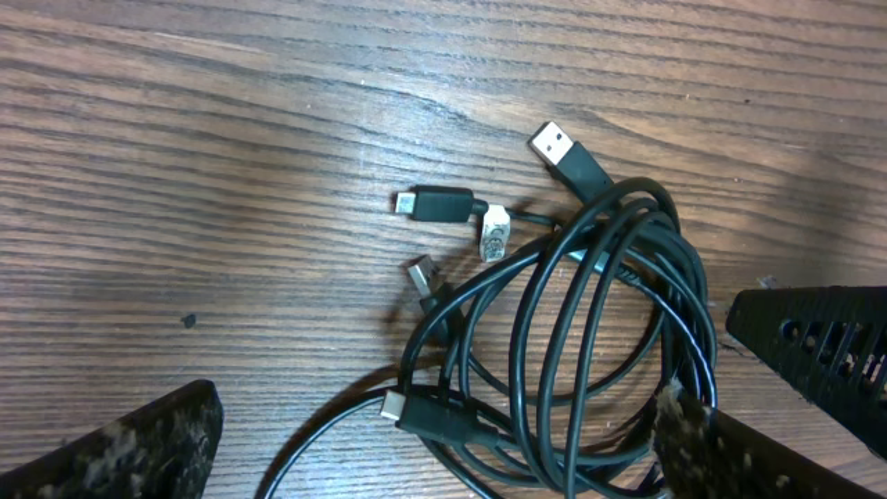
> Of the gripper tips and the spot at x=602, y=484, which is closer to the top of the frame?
The gripper tips
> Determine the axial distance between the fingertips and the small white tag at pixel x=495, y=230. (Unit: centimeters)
8.2 cm
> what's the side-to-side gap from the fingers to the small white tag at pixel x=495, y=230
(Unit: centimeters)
Right 1.9 cm
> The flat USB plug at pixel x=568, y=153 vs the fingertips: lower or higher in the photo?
Higher
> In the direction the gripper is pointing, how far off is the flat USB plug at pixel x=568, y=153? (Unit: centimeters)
9.7 cm
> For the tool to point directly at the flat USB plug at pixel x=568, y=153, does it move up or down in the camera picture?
Up
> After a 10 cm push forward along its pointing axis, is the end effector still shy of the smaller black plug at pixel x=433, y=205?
No
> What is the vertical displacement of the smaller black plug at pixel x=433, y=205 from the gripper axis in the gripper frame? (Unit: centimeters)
Up 1.7 cm
